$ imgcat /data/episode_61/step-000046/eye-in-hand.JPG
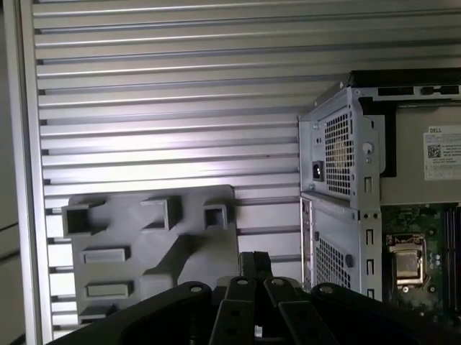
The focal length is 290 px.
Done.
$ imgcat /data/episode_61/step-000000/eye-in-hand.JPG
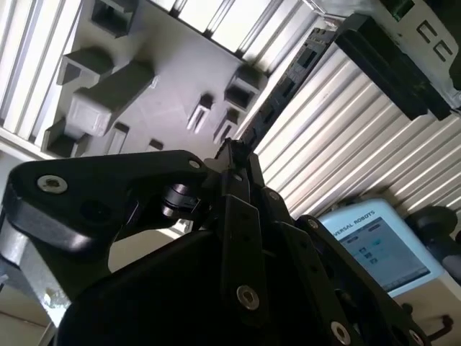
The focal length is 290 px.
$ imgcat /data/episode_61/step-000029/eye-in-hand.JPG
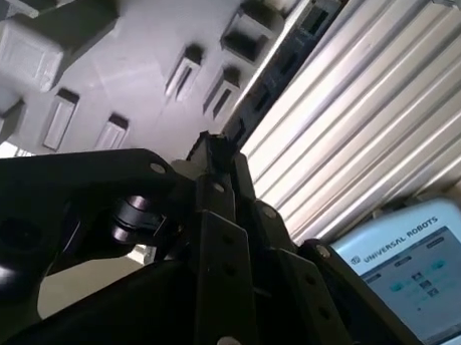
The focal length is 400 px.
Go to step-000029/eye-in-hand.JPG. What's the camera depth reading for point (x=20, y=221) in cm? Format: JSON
{"result_cm": 7.0}

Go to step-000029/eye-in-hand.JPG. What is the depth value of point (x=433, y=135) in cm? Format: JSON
{"result_cm": 37.4}

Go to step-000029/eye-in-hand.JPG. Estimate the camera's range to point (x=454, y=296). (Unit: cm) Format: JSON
{"result_cm": 44.3}

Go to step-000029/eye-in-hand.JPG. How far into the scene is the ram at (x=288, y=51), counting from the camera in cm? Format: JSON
{"result_cm": 14.9}

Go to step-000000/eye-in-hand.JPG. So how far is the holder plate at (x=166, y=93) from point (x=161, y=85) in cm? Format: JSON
{"result_cm": 1.1}

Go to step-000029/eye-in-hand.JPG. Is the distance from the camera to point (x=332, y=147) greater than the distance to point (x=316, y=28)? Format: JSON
{"result": true}

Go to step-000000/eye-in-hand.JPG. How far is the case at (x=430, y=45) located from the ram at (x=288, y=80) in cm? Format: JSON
{"result_cm": 8.1}

